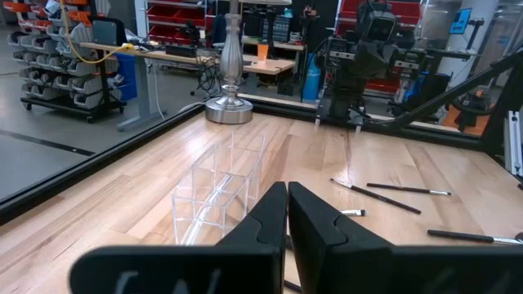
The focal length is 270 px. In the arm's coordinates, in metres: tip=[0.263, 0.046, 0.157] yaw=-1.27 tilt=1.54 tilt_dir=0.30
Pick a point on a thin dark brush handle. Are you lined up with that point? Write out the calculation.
Thin dark brush handle: at (458, 236)
Spot straight below the gripper: below the image
Error right in the image: about 0.262 m
Error up in the image: about 0.182 m
Image right, in the arm's axes = (cos(yaw), sin(yaw)) = (cos(-1.27), sin(-1.27)) = (0.296, -0.955)
Image up, in the arm's axes = (-sin(yaw), cos(yaw)) = (0.955, 0.296)
Move = error right * image right + error up * image up = 0.262 * (0.296, -0.955) + 0.182 * (0.955, 0.296) = (0.251, -0.196) m
Goal = tip + move = (0.263, 0.046) + (0.251, -0.196) = (0.514, -0.150) m
Distance to move = sqrt(0.251^2 + (-0.196)^2) = 0.318 m
Lined up (within 0.02 m)? 0.318 >= 0.02, so no
